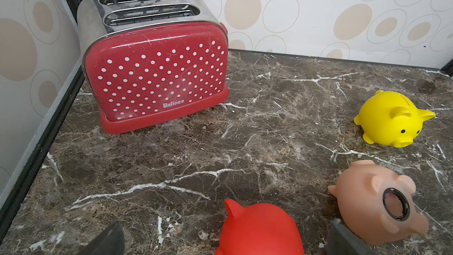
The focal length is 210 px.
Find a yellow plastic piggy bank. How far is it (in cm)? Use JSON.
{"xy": [390, 119], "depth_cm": 42.0}
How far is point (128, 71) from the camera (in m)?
0.32
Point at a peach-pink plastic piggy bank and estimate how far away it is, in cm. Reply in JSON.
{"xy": [372, 192], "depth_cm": 30.5}
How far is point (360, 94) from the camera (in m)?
0.58
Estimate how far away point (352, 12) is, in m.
0.59
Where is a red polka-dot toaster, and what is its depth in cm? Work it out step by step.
Pixel: (154, 43)
Opposite edges: (82, 65), (227, 48)
Apparent size = √((227 − 82)² + (65 − 48)²) = 146 px
Physical size ≈ 23.4 cm
Depth = focal length × physical size / apparent size = 210 × 23.4 / 146 = 33.7 cm
